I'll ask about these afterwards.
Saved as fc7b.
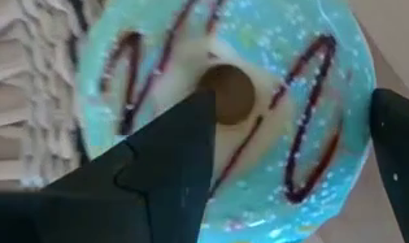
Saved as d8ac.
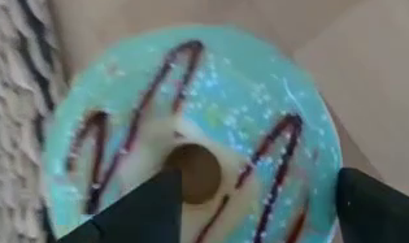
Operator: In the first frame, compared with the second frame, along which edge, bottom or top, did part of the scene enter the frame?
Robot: bottom
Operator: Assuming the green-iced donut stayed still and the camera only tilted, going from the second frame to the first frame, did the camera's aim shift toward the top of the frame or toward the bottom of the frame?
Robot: toward the bottom of the frame
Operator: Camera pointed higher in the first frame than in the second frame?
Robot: no
